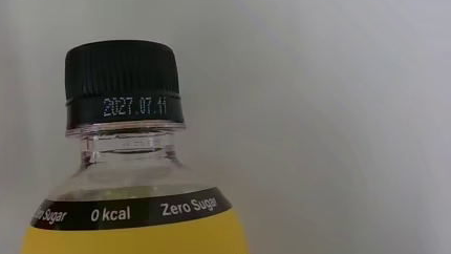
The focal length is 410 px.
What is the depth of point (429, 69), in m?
0.14
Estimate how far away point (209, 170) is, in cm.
14.9
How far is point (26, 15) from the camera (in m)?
0.14
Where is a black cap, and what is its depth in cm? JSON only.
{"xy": [100, 82], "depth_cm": 9.9}
